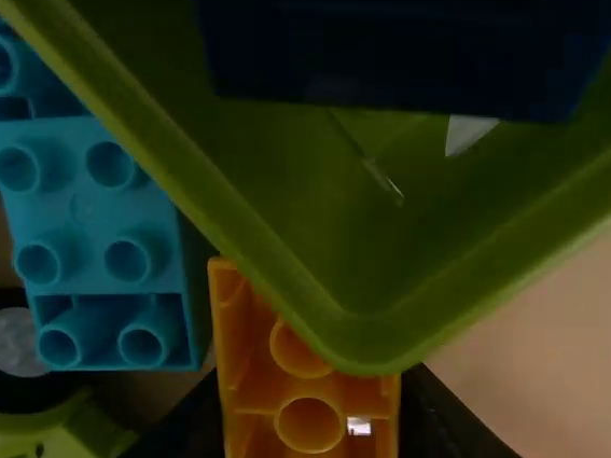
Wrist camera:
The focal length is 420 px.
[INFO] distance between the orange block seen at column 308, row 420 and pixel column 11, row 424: 2.3 in.
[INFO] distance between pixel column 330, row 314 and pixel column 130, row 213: 1.7 in.
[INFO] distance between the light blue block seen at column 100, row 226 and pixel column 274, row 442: 2.0 in.
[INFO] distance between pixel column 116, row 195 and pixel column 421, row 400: 2.5 in.
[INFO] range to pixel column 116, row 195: 2.9 in.
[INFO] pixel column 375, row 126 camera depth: 3.1 in.
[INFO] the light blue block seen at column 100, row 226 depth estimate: 2.9 in.
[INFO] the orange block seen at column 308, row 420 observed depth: 2.9 in.
